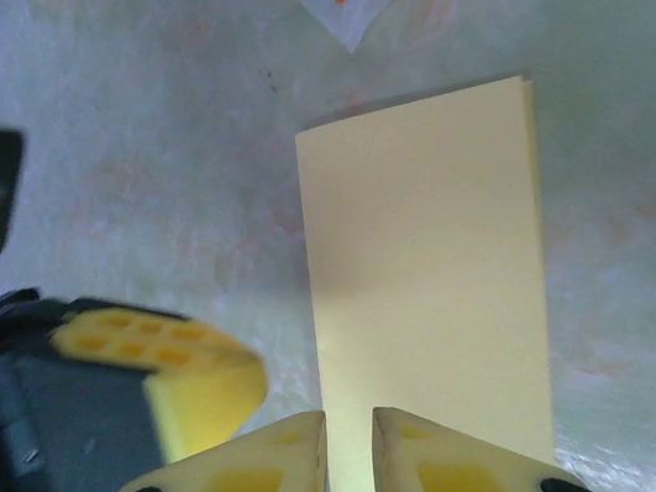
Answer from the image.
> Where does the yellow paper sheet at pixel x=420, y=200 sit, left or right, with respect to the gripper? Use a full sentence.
In this image, the yellow paper sheet at pixel x=420, y=200 sits on the gripper's right.
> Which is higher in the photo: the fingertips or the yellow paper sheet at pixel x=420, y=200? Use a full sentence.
In the photo, the yellow paper sheet at pixel x=420, y=200 appears higher than the fingertips.
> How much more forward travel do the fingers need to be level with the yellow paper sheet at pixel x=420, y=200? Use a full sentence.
The approach depth from the fingertips to the yellow paper sheet at pixel x=420, y=200 is about 101 mm.
